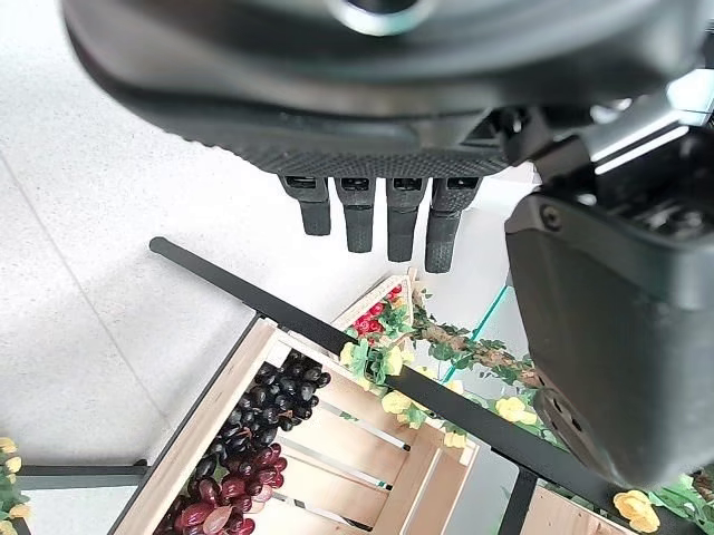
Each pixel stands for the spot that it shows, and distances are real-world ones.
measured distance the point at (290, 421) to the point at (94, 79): 445 millimetres.
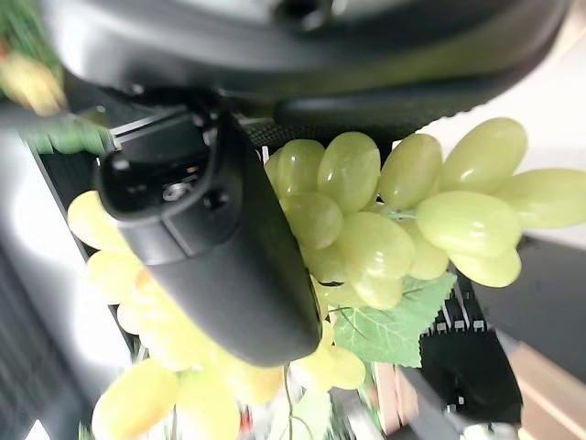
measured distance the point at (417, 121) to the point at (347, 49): 39 millimetres.
